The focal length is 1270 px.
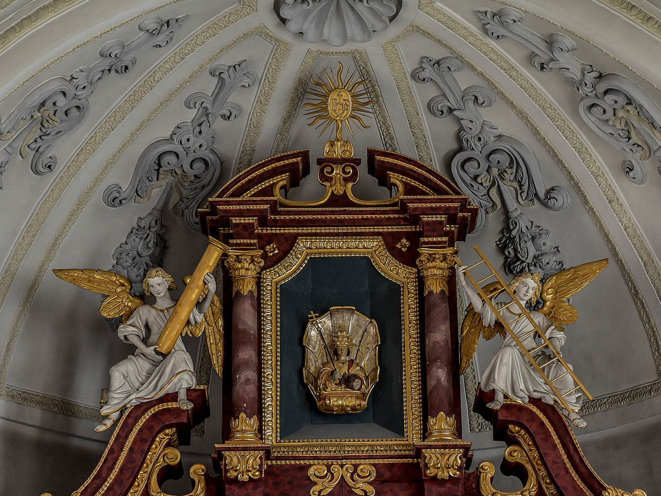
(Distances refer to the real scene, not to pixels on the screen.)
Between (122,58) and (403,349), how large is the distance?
380 centimetres

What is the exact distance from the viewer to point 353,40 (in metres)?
12.6

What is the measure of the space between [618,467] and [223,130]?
5267 mm

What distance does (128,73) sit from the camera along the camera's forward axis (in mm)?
12276

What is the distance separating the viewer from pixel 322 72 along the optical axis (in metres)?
13.0

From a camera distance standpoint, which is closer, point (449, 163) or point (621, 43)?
point (621, 43)

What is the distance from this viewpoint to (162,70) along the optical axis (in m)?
12.4

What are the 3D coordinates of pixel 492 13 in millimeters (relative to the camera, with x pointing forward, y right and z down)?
(11821, 1512, -2180)

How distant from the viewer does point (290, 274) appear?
1200 centimetres

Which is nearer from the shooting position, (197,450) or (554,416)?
(554,416)

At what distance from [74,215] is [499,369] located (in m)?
4.59

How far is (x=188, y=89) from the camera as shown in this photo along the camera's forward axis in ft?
41.8

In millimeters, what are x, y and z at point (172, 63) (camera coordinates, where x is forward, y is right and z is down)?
(12414, -1548, -1806)

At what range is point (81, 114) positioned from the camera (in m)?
12.2

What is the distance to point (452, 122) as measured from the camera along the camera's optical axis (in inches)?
518

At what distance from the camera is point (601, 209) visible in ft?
42.2

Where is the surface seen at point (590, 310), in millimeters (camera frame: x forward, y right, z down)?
(13214, 2715, 655)

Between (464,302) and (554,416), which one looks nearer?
(554,416)

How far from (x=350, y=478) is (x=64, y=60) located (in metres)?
4.52

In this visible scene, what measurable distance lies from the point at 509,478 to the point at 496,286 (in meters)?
2.35

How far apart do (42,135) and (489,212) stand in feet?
15.3
